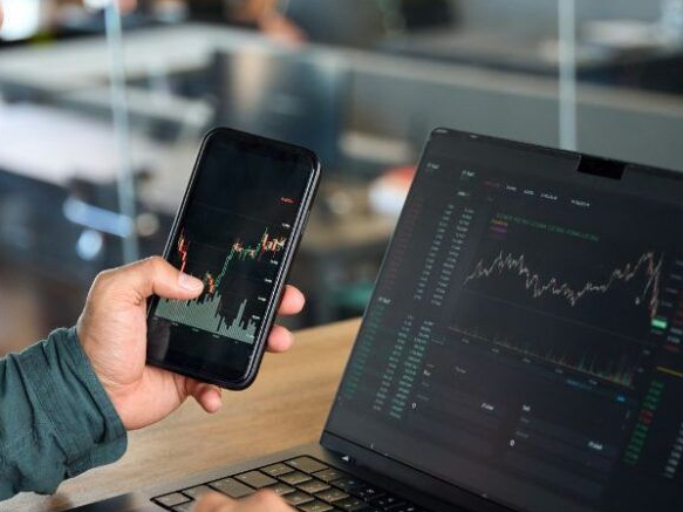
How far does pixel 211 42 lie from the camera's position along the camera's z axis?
3.24 m

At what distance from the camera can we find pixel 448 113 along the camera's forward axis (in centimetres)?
370

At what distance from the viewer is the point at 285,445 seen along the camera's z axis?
121 cm

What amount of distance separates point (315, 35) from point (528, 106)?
0.72m

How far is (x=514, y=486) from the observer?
102 centimetres

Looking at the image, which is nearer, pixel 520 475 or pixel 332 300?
pixel 520 475

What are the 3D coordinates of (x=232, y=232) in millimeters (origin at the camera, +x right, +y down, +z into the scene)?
(-89, -19, 1181)

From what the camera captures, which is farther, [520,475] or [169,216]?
[169,216]

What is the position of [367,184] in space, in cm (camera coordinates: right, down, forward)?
(6, -17, 351)

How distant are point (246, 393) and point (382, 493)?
312mm

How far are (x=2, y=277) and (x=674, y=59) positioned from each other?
198 centimetres

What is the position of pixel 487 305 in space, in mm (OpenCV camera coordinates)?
(110, 37, 1096)

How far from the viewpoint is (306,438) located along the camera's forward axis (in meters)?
1.23

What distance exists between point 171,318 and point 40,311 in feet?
8.68

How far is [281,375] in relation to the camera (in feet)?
4.59

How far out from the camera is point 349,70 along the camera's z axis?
347cm

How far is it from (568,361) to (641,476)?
0.10m

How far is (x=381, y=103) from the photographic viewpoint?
354cm

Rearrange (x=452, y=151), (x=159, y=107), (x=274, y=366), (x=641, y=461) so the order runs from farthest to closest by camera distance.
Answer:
(x=159, y=107)
(x=274, y=366)
(x=452, y=151)
(x=641, y=461)

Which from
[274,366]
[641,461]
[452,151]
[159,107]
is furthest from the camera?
[159,107]

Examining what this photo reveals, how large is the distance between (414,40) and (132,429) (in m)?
2.55

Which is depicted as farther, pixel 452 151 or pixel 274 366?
pixel 274 366

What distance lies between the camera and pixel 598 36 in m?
4.21
